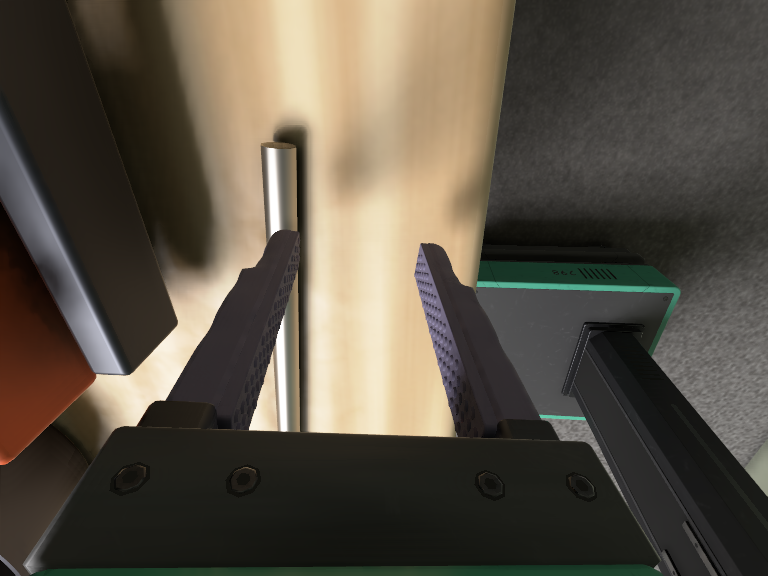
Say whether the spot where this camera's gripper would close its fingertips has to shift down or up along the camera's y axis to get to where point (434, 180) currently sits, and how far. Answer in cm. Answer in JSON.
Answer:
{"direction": "up", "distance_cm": 3.6}

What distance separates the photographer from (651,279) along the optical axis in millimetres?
763

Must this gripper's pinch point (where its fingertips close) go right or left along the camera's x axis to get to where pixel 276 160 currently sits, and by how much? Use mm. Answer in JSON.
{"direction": "left", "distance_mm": 36}

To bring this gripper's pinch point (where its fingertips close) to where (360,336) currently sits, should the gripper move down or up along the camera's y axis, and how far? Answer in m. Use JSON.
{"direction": "down", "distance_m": 0.045}

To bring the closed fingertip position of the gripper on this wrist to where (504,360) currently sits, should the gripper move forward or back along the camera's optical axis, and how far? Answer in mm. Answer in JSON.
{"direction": "back", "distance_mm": 67}

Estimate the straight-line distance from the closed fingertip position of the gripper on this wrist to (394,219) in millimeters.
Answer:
33

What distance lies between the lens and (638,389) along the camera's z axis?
2.105ft

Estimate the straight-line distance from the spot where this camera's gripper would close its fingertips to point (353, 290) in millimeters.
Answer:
48

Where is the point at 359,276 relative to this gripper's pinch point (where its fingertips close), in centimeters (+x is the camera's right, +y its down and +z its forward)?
(-0.3, 0.9, 3.9)

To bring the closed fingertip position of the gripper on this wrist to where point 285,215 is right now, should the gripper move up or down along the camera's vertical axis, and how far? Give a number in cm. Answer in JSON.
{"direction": "up", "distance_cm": 1.9}

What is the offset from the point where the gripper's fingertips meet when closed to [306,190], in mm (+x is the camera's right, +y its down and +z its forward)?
(-27, -33, 17)

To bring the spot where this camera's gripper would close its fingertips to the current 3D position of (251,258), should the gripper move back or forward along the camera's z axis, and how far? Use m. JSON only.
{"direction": "forward", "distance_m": 0.039}

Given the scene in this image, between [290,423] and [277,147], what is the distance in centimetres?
17.9

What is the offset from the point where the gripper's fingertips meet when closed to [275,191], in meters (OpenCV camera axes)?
(-0.039, -0.029, 0.003)

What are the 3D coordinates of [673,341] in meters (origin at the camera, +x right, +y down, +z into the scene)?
(0.852, 0.157, 1.085)

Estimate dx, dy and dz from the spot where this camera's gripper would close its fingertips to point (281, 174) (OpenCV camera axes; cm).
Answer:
(-3.5, -3.6, -0.1)

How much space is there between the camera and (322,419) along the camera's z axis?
0.269 m

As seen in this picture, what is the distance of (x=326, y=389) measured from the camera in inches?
9.95
